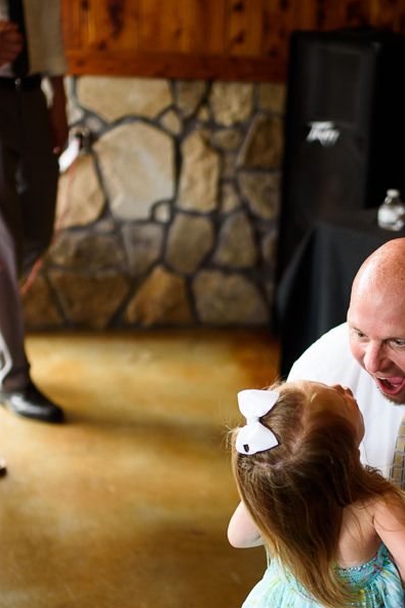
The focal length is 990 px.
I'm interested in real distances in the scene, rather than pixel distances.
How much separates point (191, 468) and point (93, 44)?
1857 mm

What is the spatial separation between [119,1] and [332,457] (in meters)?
3.14

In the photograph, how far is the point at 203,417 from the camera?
3.47 meters

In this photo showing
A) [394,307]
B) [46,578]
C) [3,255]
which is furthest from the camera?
[3,255]

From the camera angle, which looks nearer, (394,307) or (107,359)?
(394,307)

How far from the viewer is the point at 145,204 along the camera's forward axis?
424 cm

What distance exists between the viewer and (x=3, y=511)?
2.76 m

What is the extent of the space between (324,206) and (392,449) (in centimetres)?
234

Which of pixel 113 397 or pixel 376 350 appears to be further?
pixel 113 397

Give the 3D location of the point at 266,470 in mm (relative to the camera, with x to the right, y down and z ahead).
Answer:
(83, 219, 1288)

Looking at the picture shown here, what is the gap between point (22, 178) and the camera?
135 inches

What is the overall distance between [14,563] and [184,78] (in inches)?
90.7

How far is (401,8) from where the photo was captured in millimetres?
4326

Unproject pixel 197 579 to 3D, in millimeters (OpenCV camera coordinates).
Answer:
(-15, 696, 2468)

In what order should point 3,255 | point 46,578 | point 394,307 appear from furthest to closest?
point 3,255
point 46,578
point 394,307

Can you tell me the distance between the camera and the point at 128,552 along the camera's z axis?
2.59 meters

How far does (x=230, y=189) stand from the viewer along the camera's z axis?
14.1 feet

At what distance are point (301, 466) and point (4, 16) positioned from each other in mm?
2390

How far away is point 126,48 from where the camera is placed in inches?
162

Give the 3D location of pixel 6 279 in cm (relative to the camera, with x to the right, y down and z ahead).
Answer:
(-64, -7, 333)

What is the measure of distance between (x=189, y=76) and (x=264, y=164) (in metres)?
0.48

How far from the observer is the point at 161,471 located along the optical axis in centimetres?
305
